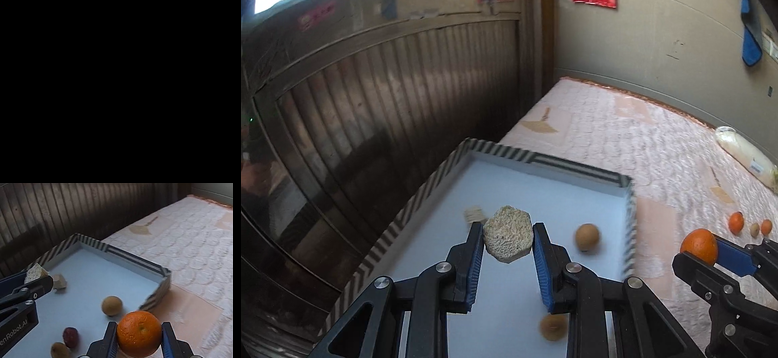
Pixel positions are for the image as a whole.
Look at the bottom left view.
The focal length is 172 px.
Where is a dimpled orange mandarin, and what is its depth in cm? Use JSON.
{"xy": [139, 333], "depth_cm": 10.2}
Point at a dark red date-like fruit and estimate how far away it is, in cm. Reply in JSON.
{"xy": [70, 337], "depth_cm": 19.4}
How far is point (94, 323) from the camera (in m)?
0.225
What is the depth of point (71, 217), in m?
0.405
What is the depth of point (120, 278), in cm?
28.3
